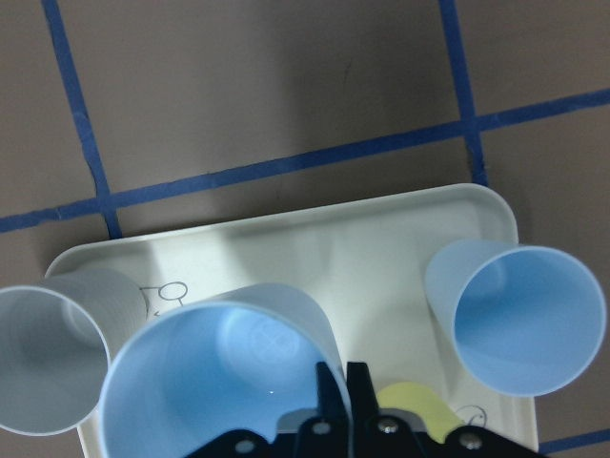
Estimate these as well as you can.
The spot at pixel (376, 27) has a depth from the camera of 10.8 in.
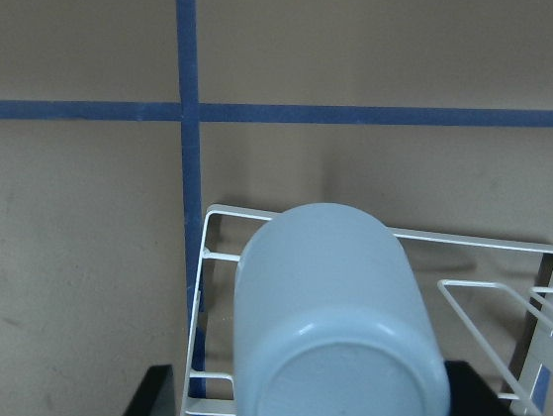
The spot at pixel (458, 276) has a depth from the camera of 11.5 in.
